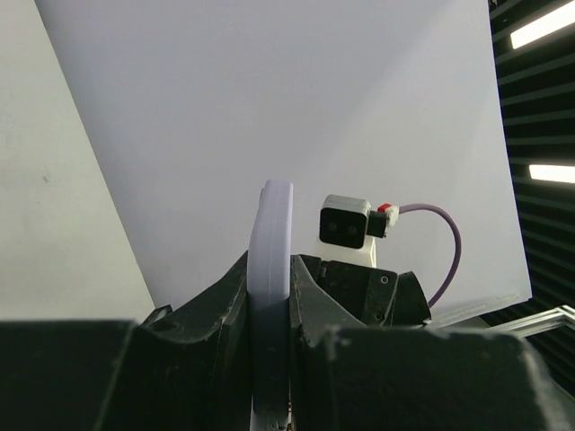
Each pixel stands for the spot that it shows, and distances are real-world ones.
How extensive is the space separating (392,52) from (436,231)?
440 millimetres

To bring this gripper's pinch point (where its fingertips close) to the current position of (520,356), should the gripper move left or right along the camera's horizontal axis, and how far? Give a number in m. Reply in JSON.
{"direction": "right", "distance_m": 0.027}

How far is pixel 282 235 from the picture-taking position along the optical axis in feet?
0.367

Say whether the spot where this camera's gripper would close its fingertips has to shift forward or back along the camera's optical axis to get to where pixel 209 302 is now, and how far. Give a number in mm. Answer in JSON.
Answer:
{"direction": "back", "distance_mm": 59}

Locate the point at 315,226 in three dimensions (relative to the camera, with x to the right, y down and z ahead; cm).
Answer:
(7.3, 1.7, 85.8)

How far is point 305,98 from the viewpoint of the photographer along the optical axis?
2.631 ft

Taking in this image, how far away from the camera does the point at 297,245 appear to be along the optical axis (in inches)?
33.99

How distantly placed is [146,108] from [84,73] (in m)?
0.152

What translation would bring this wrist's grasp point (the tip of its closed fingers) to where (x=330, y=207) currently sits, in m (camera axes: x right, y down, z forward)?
(0.044, -0.027, 0.160)

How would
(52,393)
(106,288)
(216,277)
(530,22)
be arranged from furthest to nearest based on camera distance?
(530,22) → (216,277) → (106,288) → (52,393)

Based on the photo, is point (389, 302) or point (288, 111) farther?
point (288, 111)

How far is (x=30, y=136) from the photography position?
57.3 centimetres

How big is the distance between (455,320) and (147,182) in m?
0.856

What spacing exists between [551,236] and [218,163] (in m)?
2.772

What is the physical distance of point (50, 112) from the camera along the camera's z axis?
0.644m

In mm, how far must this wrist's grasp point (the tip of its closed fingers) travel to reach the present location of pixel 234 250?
714

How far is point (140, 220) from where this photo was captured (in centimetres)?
82.4

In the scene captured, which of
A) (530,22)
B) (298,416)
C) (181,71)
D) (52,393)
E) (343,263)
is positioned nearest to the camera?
(52,393)

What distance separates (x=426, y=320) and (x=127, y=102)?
2.446ft

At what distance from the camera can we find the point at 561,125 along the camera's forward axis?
7.200 ft

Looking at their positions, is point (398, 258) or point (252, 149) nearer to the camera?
point (252, 149)

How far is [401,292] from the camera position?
1.165 feet

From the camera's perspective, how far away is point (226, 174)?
2.686 ft

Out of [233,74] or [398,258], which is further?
[398,258]

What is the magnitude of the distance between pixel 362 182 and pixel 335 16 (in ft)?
1.231

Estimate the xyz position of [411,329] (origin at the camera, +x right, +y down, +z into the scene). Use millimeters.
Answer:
(12, 11, 34)

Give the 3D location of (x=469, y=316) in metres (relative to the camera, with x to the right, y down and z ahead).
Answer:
(0.489, 0.258, 0.932)
